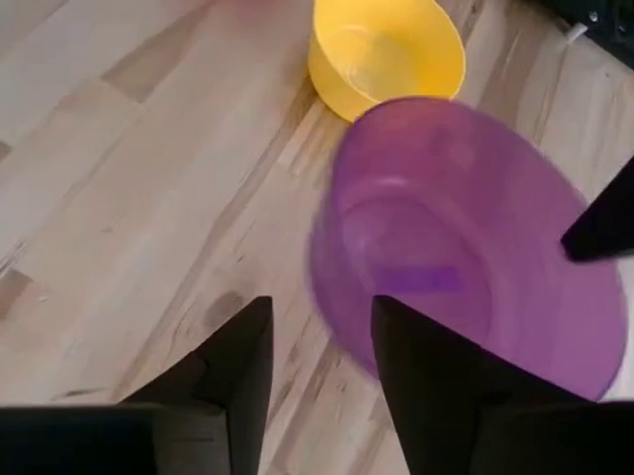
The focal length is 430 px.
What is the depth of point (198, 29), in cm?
31.4
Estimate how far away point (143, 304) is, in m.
0.25
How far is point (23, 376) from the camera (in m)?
0.22
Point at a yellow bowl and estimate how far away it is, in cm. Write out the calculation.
Position in the image: (387, 52)
Edges: (309, 60), (464, 60)
Size in the image = 464 - 309 = 155 px
True size ≈ 11.8 cm
Depth = focal length × true size / size in the image = 430 × 11.8 / 155 = 32.7 cm
